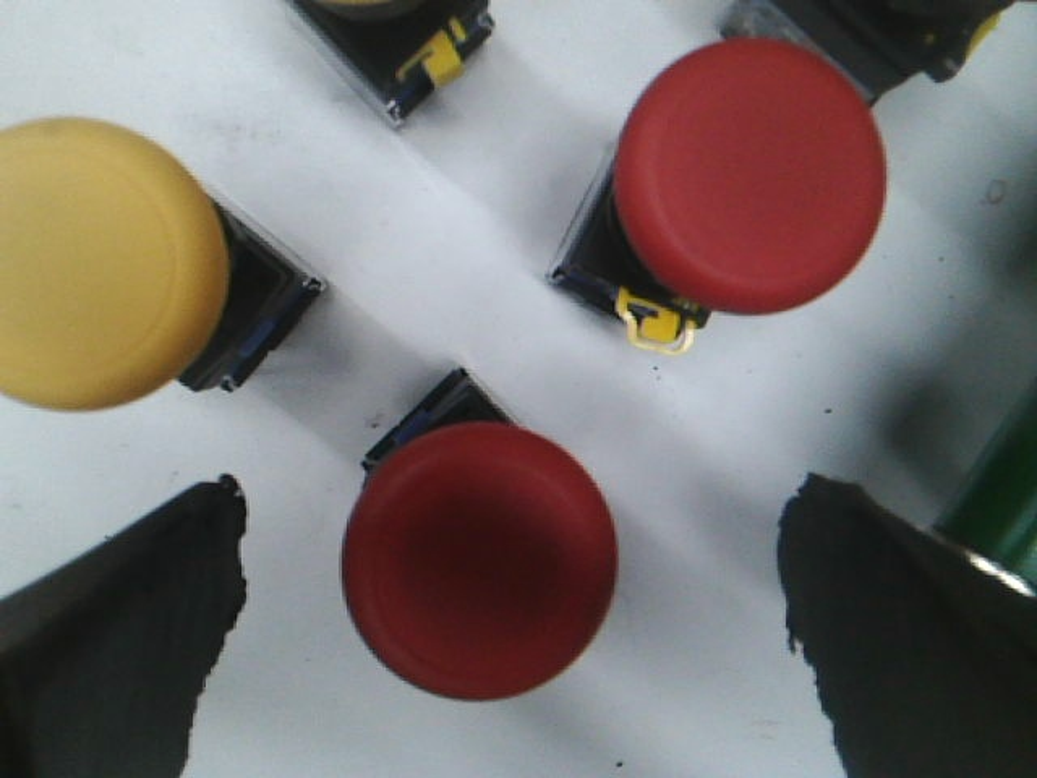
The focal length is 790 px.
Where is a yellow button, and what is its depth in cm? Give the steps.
Pixel: (114, 247)
Opposite edges: (115, 125), (115, 404)
Size in the image = 404 - 125 = 279 px
True size: about 3.6 cm
Distance = focal length * true size / size in the image = 790 * 3.6 / 279 = 10.2 cm
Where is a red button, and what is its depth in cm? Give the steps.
Pixel: (751, 162)
Opposite edges: (750, 39), (750, 312)
Size in the image = 312 - 39 = 273 px
True size: about 3.7 cm
Distance = focal length * true size / size in the image = 790 * 3.7 / 273 = 10.7 cm
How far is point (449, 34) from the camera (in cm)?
14.3
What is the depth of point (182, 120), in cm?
17.4
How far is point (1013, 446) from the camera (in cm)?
12.8
